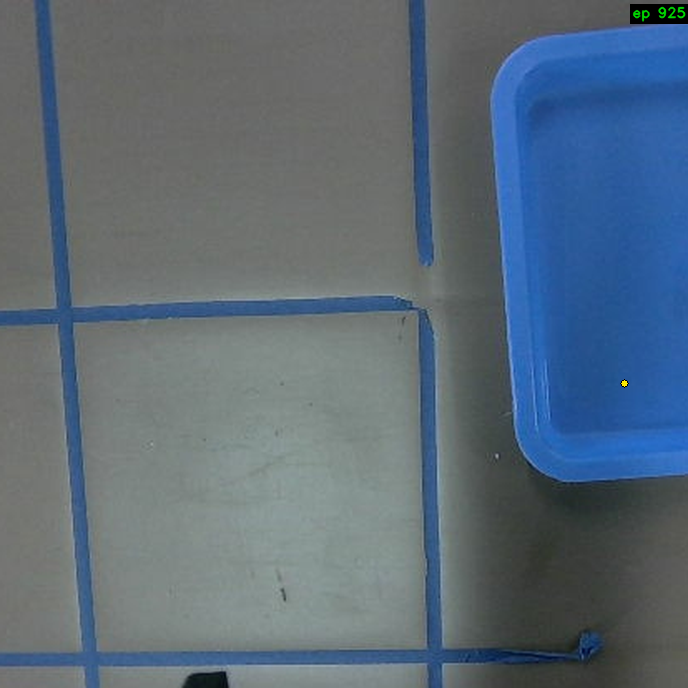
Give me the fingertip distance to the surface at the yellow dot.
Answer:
37 centimeters.
